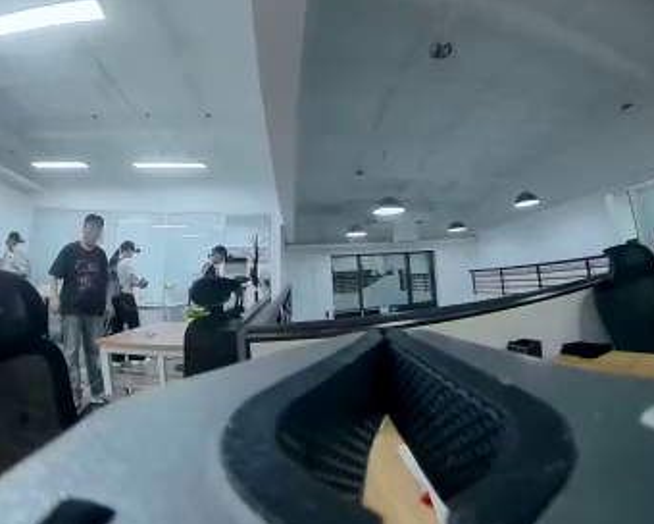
Looking at this photo, is the point at (360, 66) or the point at (129, 124) farther from where the picture was taken?

point at (129, 124)

Does the camera see the point at (485, 60) from a shorter distance than the point at (264, 54)?

No.

distance camera the point at (554, 157)
Give it in meters. Roughly is fine. Leave out the unit.

4.5

From this vantage point, how far off is the point at (539, 51) (meters)? Roughly is fine. Leave out the unit.

2.3

More than 2 m between the camera and the point at (622, 97)?

Yes.

